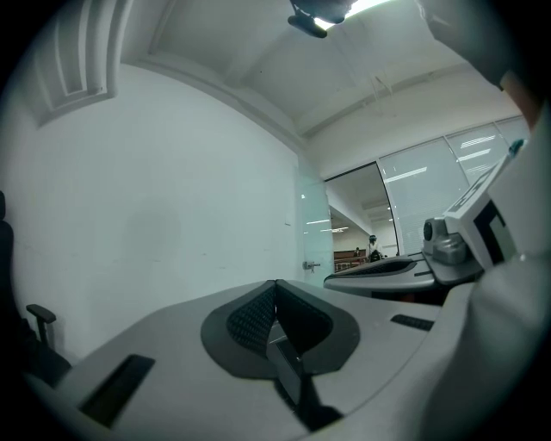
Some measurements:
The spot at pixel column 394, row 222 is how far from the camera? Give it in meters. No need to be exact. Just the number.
1.28
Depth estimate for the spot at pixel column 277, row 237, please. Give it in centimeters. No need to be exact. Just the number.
120
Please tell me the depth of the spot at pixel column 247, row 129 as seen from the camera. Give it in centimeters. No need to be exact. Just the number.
122
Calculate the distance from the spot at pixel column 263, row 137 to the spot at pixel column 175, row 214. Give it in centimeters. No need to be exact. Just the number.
126
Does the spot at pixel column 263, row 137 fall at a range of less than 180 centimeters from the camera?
yes
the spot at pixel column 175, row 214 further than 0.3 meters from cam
yes
